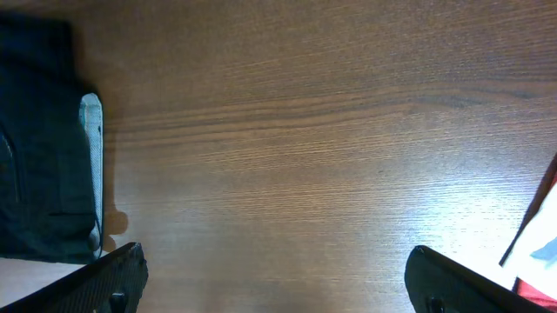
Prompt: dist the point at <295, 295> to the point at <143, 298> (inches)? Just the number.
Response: 8.5

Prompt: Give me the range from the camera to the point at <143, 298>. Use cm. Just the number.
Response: 38.8

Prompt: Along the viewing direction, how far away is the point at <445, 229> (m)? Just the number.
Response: 0.283

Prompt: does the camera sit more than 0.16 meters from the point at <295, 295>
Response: Yes.

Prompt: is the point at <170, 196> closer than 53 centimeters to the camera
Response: Yes.

